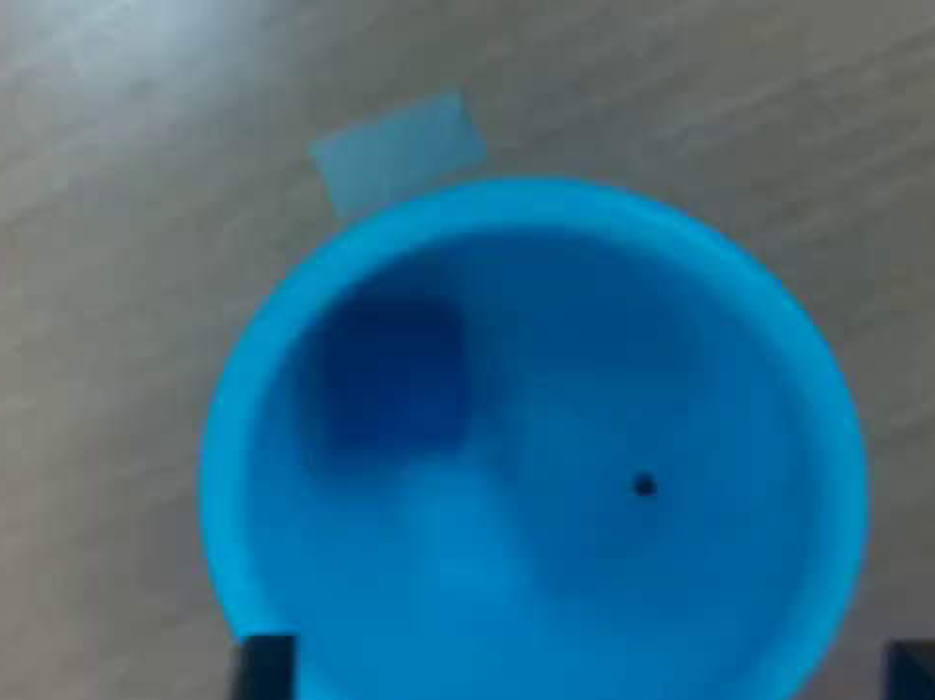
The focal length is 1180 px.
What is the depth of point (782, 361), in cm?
17.3
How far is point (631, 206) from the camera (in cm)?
17.2
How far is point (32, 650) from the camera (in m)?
0.272
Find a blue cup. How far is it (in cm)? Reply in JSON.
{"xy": [534, 456], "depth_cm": 25.0}
